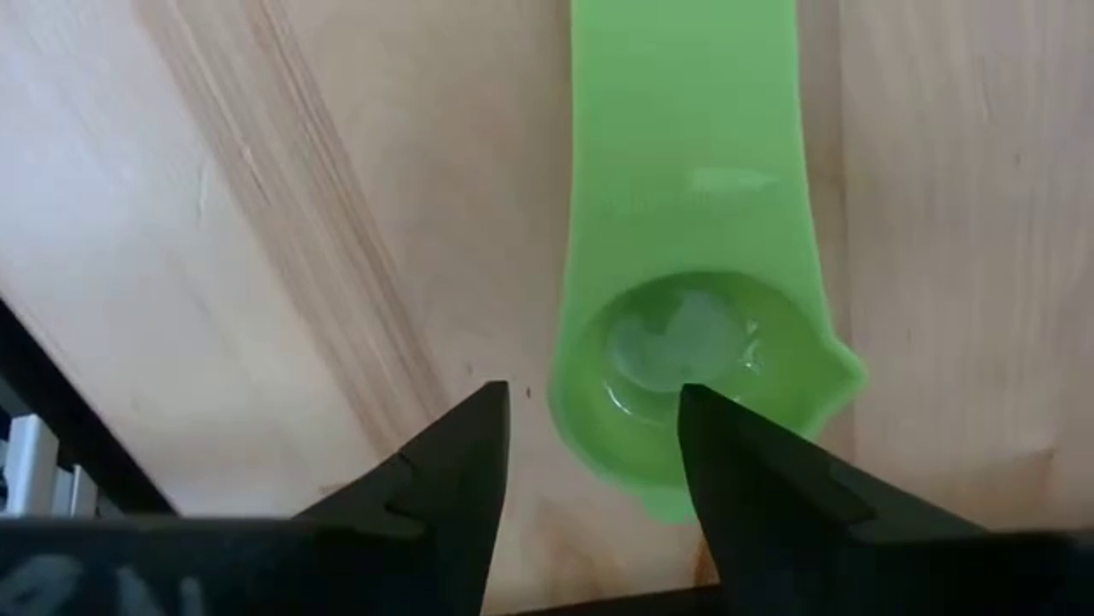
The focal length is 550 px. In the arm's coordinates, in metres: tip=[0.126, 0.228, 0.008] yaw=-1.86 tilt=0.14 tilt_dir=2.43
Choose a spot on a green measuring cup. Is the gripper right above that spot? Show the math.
Green measuring cup: pixel (693, 349)
Spot straight below the gripper: (598, 385)
Gap right in the image ~ 0.019 m
Gap up in the image ~ 0.006 m
Image right, in the arm's axes = (cos(yaw), sin(yaw)) = (cos(-1.86), sin(-1.86)) = (-0.285, -0.958)
Image up, in the arm's axes = (-sin(yaw), cos(yaw)) = (0.958, -0.285)
Move = gap right * image right + gap up * image up = 0.019 * (-0.285, -0.958) + 0.006 * (0.958, -0.285) = (0.000, -0.020) m
Target = tip + move = (0.126, 0.228) + (0.000, -0.020) = (0.126, 0.208) m
Length of the move = sqrt(0.000**2 + (-0.020)**2) = 0.02000 m
Lined up (within 0.02 m)? 0.02000 >= 0.02, so no
